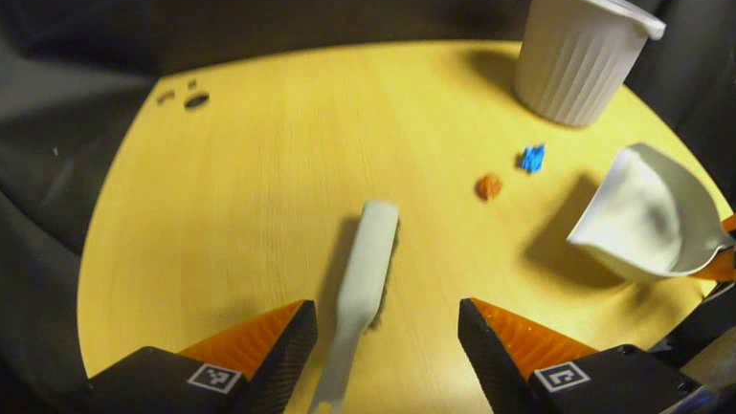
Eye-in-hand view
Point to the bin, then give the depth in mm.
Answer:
(579, 61), 308 mm
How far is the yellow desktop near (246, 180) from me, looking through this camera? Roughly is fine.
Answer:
about 353 mm
